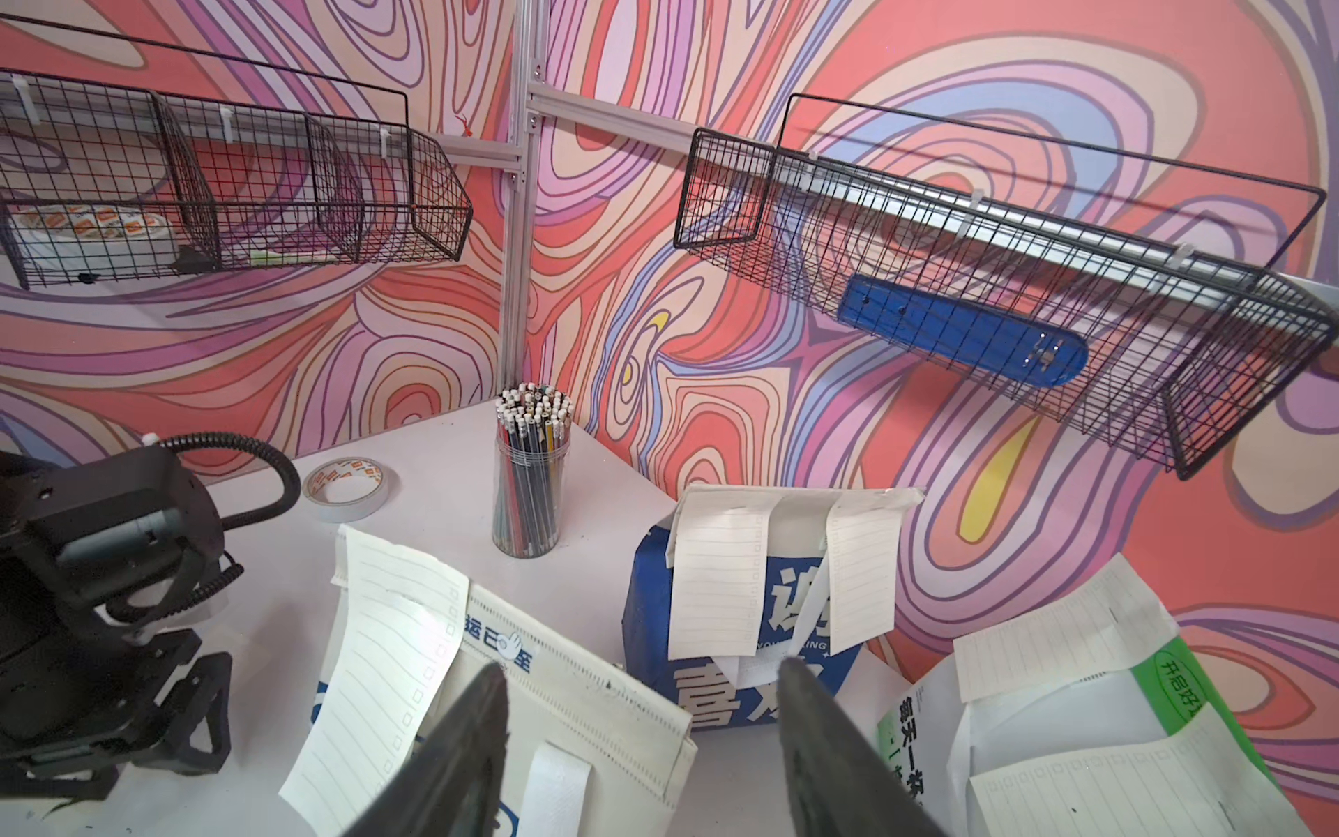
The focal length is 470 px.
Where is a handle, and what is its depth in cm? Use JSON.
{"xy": [554, 790], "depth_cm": 20.1}
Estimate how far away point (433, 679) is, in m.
0.23
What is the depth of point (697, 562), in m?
0.34
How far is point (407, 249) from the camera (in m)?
0.65
